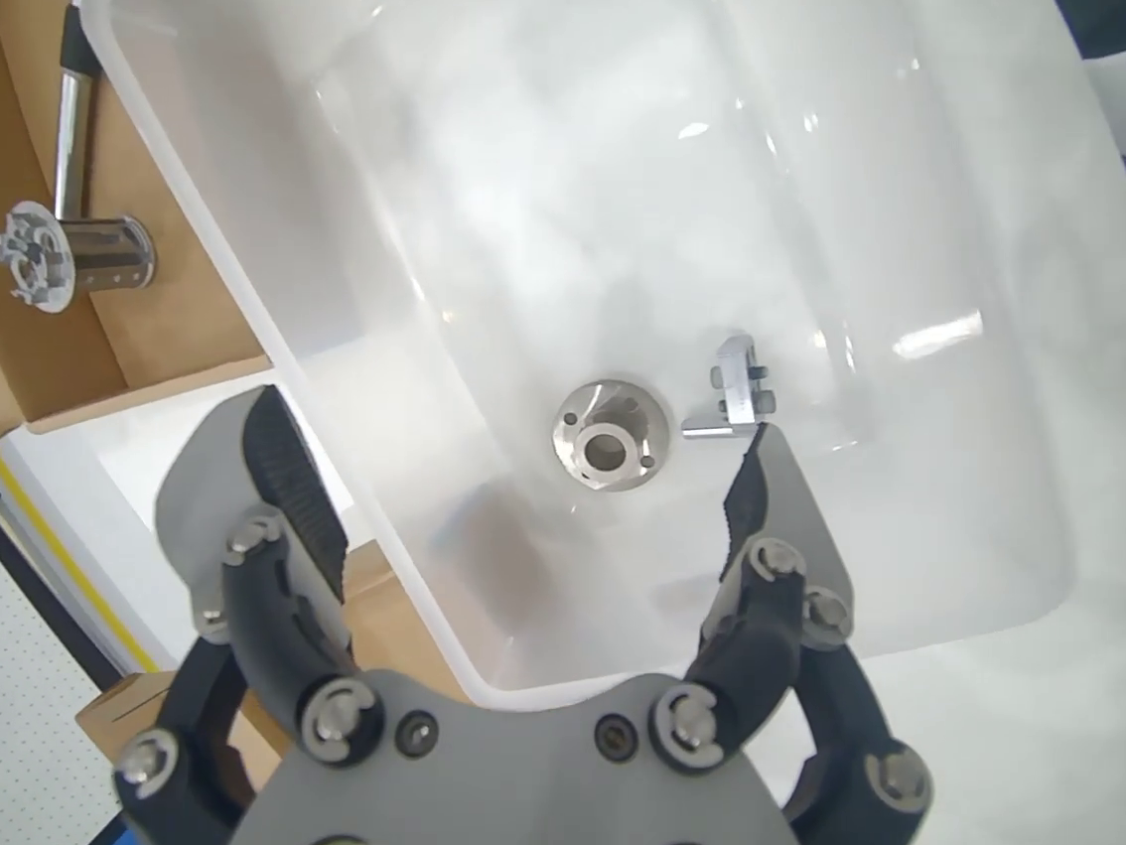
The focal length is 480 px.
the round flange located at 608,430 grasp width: 2.1 in
